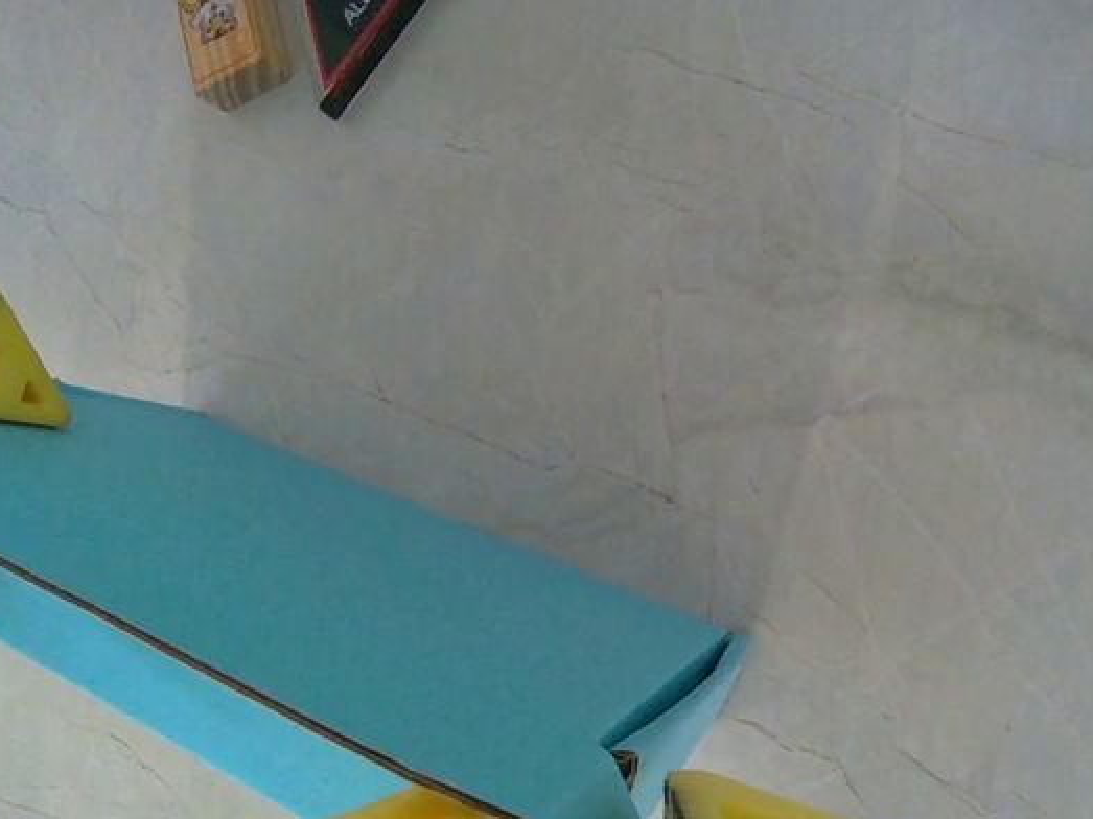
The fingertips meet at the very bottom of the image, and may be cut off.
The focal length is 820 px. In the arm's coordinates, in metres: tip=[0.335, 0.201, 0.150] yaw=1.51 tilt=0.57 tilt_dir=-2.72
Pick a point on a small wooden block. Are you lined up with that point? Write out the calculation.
Small wooden block: pixel (233, 47)
Where the gripper would land: (582, 813)
Offset right in the picture ≈ -0.150 m
Offset up in the picture ≈ 0.188 m
Picture right, in the arm's axes = (cos(yaw), sin(yaw)) = (cos(1.51), sin(1.51)) = (0.061, 0.998)
Picture up, in the arm's axes = (-sin(yaw), cos(yaw)) = (-0.998, 0.061)
Move = offset right × picture right + offset up × picture up = -0.150 × (0.061, 0.998) + 0.188 × (-0.998, 0.061) = (-0.197, -0.138) m
Target = tip + move = (0.335, 0.201) + (-0.197, -0.138) = (0.138, 0.063) m
Length of the move = √((-0.197)² + (-0.138)²) = 0.241 m
Lined up (within 0.02 m)? 0.241 ≥ 0.02, so no
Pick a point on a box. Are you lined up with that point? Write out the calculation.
Box: pixel (329, 609)
Where the gripper would land: (582, 813)
Offset right in the picture ≈ -0.043 m
Offset up in the picture ≈ 0.020 m
Picture right, in the arm's axes = (cos(yaw), sin(yaw)) = (cos(1.51), sin(1.51)) = (0.061, 0.998)
Picture up, in the arm's axes = (-sin(yaw), cos(yaw)) = (-0.998, 0.061)
Move = offset right × picture right + offset up × picture up = -0.043 × (0.061, 0.998) + 0.020 × (-0.998, 0.061) = (-0.023, -0.042) m
Target = tip + move = (0.335, 0.201) + (-0.023, -0.042) = (0.312, 0.159) m
Length of the move = √((-0.023)² + (-0.042)²) = 0.048 m
Lined up (within 0.02 m)? 0.048 ≥ 0.02, so no
